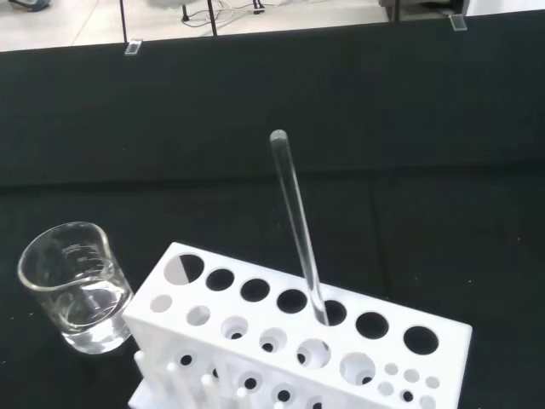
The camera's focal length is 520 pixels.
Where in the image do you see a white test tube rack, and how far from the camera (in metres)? (256,341), 0.342 metres
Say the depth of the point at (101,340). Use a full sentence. The distance between the camera and the point at (101,340) comes out to 0.436 metres.
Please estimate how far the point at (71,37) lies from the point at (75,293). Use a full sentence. Between the point at (71,37) and the point at (75,293), the distance is 2.515 metres.
